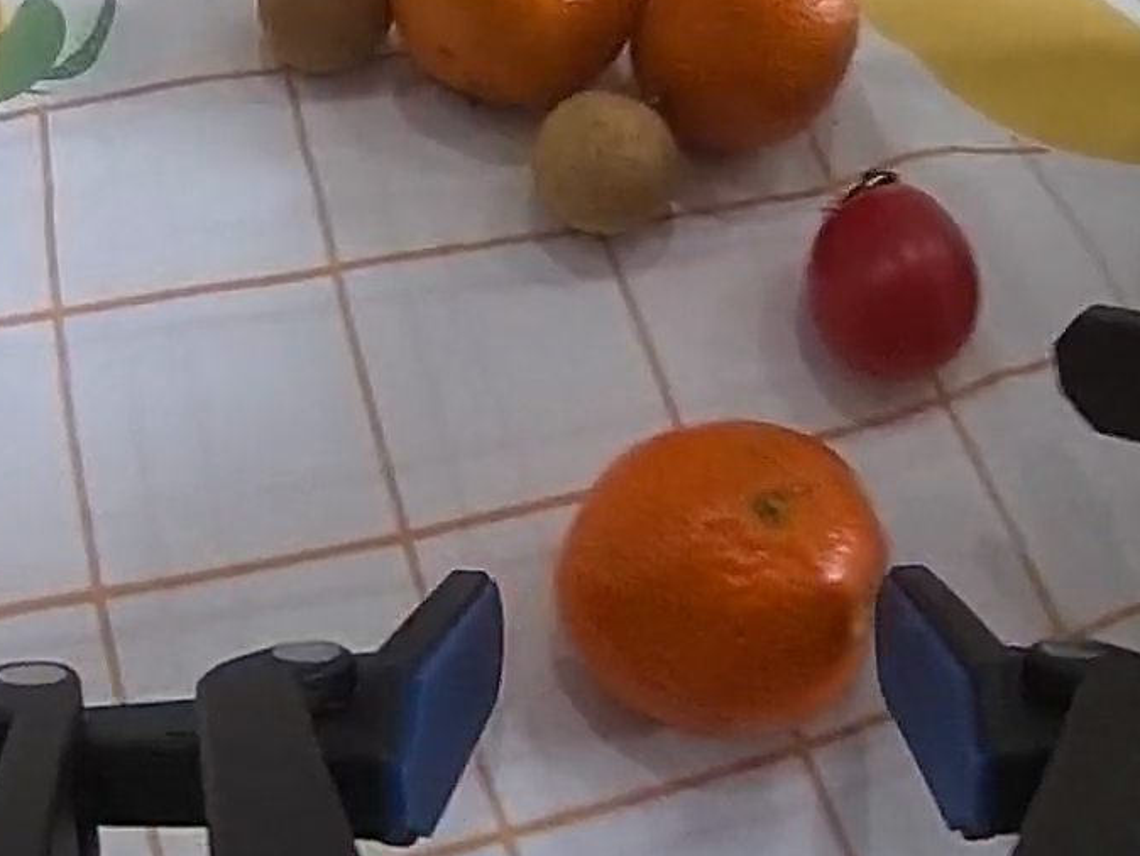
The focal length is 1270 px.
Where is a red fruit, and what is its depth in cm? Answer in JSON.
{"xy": [892, 278], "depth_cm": 21.7}
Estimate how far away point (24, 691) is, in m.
0.087
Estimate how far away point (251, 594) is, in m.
0.182
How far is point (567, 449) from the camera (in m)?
0.209
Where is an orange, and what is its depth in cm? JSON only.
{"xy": [723, 560], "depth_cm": 16.4}
